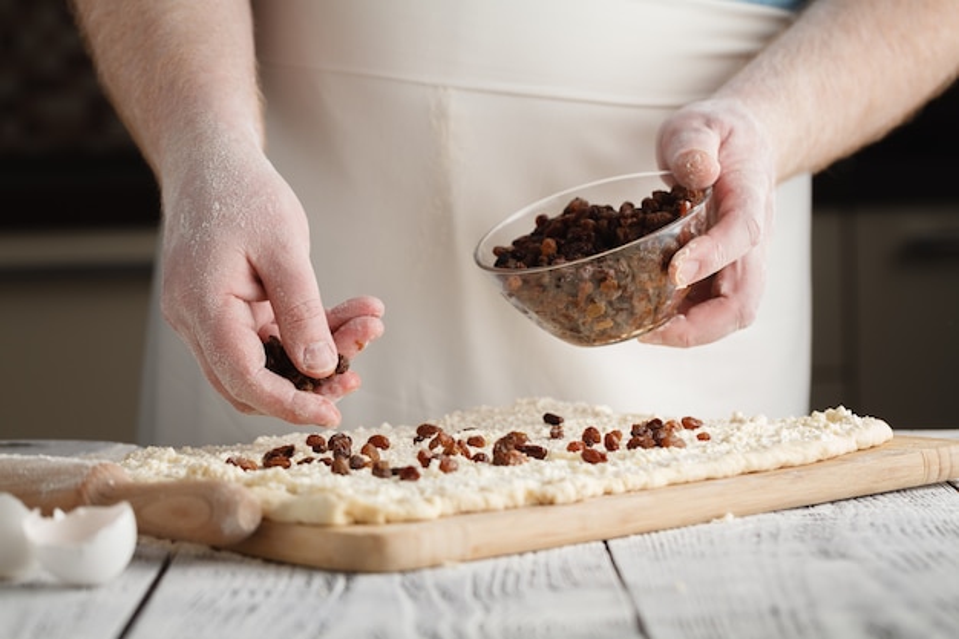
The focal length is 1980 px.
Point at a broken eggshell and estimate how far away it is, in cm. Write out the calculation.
Location: (83, 541)
Edge pixels: (31, 544), (135, 540)
Size in pixels = √((135 − 31)² + (544 − 540)²) = 104 px
True size ≈ 4.8 cm
Distance = focal length × true size ÷ size in pixels = 1980 × 4.8 ÷ 104 = 91.4 cm
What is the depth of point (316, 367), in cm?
109.8
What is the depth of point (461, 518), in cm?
95.1
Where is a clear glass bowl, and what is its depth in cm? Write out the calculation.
Location: (599, 276)
Edge pixels: (498, 288), (706, 227)
Size in pixels = √((706 − 498)² + (288 − 227)²) = 217 px
True size ≈ 12.8 cm
Distance = focal length × true size ÷ size in pixels = 1980 × 12.8 ÷ 217 = 116.8 cm
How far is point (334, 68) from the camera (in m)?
1.39
